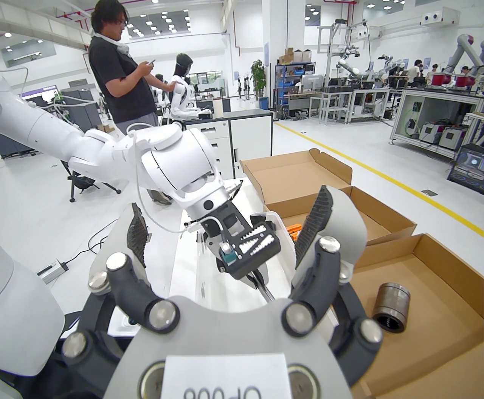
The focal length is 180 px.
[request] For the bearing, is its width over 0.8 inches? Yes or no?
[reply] Yes
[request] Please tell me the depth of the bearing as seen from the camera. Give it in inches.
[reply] Around 11.0 inches
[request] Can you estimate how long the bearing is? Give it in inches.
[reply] Around 3.2 inches
